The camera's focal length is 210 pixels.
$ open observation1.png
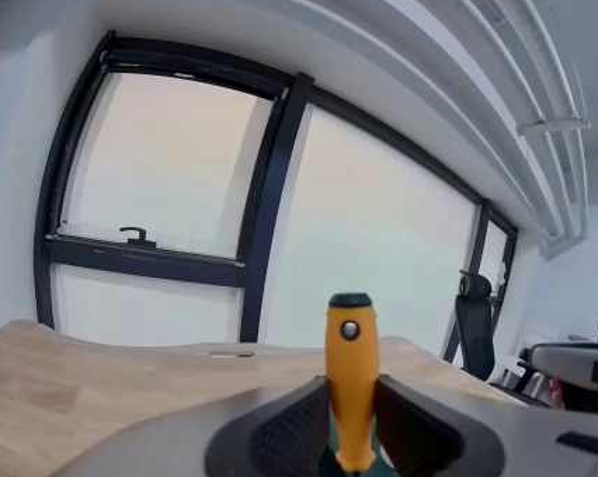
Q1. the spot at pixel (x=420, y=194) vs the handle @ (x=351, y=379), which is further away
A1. the spot at pixel (x=420, y=194)

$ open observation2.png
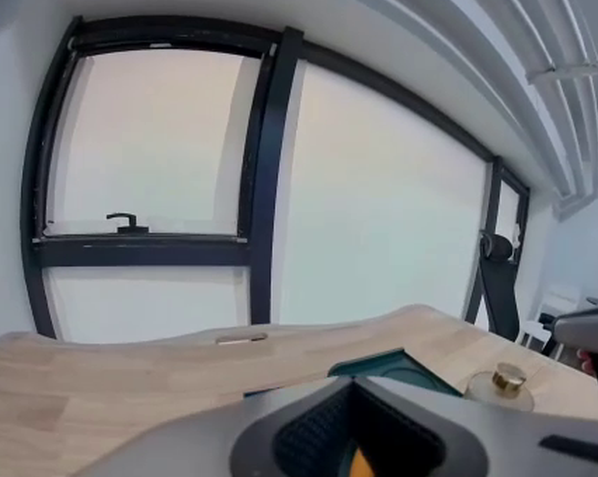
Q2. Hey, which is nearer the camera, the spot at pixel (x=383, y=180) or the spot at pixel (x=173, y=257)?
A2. the spot at pixel (x=173, y=257)

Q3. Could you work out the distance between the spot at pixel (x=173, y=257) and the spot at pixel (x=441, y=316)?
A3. approx. 92.6 cm

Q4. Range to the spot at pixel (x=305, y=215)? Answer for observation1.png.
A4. approx. 95.7 cm

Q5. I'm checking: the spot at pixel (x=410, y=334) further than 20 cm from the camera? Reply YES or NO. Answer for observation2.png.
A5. YES

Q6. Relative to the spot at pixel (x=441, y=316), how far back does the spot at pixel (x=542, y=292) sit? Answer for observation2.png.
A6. approx. 63.6 cm

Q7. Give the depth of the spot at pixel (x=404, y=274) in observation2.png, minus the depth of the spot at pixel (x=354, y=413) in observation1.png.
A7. 99.0 cm

